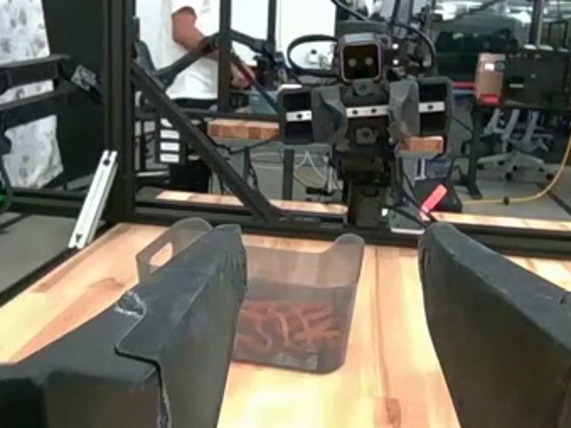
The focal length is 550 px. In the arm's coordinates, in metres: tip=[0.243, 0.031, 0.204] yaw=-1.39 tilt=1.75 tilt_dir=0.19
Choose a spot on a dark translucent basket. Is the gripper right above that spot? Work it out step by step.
Dark translucent basket: at (293, 331)
Spot straight below the gripper: below the picture
Offset right in the picture ≈ 0.002 m
Offset up in the picture ≈ 0.310 m
Picture right, in the arm's axes = (cos(yaw), sin(yaw)) = (cos(-1.39), sin(-1.39)) = (0.180, -0.984)
Picture up, in the arm's axes = (-sin(yaw), cos(yaw)) = (0.984, 0.180)
Move = offset right × picture right + offset up × picture up = 0.002 × (0.180, -0.984) + 0.310 × (0.984, 0.180) = (0.305, 0.054) m
New position = tip + move = (0.243, 0.031) + (0.305, 0.054) = (0.548, 0.085) m
Length of the move = √(0.305² + 0.054²) = 0.310 m
Lined up (within 0.02 m)? 0.310 ≥ 0.02, so no
